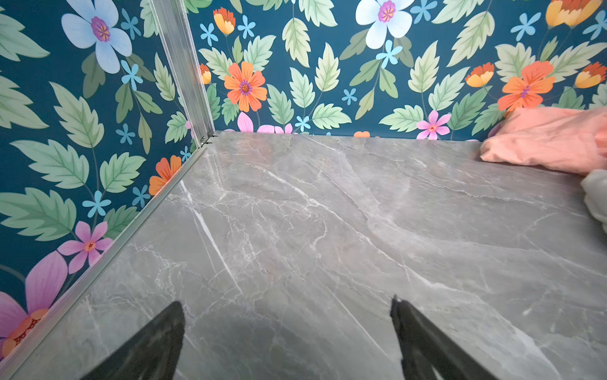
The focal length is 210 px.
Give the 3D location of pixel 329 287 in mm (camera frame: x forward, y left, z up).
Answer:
(195, -35, -82)

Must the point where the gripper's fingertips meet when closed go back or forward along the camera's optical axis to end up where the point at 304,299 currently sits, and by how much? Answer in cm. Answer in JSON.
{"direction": "forward", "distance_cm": 9.5}

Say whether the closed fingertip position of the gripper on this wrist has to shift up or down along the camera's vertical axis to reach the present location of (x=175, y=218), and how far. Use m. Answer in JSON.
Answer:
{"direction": "up", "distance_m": 0.020}

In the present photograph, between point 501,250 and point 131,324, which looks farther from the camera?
point 501,250

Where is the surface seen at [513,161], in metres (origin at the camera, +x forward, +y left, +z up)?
(0.307, -0.323, 0.042)

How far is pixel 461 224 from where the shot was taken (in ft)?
0.796

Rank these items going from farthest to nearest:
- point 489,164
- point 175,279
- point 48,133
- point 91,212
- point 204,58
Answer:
point 204,58
point 489,164
point 91,212
point 48,133
point 175,279

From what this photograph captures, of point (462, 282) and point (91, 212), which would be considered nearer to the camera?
point (462, 282)

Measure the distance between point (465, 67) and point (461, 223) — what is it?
0.269 meters

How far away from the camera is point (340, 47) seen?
1.192ft

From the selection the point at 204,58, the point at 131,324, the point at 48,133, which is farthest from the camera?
the point at 204,58

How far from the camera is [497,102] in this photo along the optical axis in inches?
14.62

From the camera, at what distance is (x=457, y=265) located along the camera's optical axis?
206mm

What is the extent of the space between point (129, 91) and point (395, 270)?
42.7 cm

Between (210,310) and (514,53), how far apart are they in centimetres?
53.8

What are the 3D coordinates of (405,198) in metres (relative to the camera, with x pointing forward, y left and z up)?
(0.278, -0.150, -0.008)

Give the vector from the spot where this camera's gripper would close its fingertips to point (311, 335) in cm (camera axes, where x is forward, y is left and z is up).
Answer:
(7.4, -1.6, -5.5)

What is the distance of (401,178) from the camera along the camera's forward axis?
309mm

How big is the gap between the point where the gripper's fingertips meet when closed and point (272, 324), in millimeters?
97

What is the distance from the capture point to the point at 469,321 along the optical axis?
0.560ft

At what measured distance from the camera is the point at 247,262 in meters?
0.218

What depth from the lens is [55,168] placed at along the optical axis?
0.794ft

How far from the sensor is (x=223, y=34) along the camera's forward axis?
0.380 metres

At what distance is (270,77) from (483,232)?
39.7 cm

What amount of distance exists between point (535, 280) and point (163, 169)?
0.523 m

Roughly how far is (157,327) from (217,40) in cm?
44.6

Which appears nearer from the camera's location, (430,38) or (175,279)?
(175,279)
